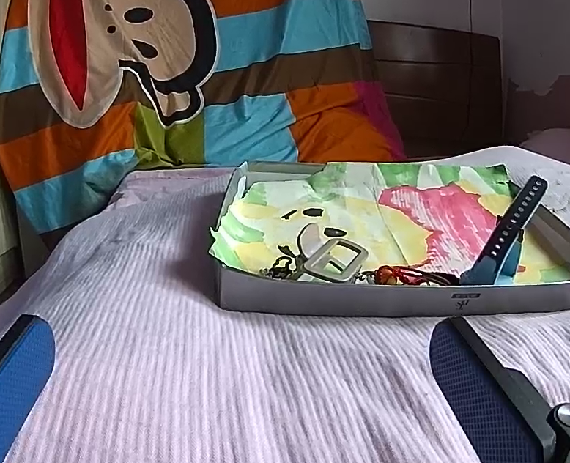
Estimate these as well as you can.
Q1. Is the spot at pixel (50, 444) less than 110 millimeters away from where the picture was taken?
(A) No (B) Yes
A1. (A)

Q2. How far off is the spot at pixel (31, 372) from whoever took this picture?
(A) 197 millimeters (B) 94 millimeters
A2. (B)

Q3. Check whether the distance from the camera to the spot at pixel (403, 117) exceeds 2400 millimeters.
(A) Yes (B) No
A3. (B)

Q4. I wonder if the spot at pixel (356, 61) is further away from the camera than the spot at pixel (146, 291).
(A) Yes (B) No
A4. (A)

Q5. Need to know the nearer one: the spot at pixel (245, 373) or the spot at pixel (501, 442).
(A) the spot at pixel (245, 373) (B) the spot at pixel (501, 442)
A5. (B)

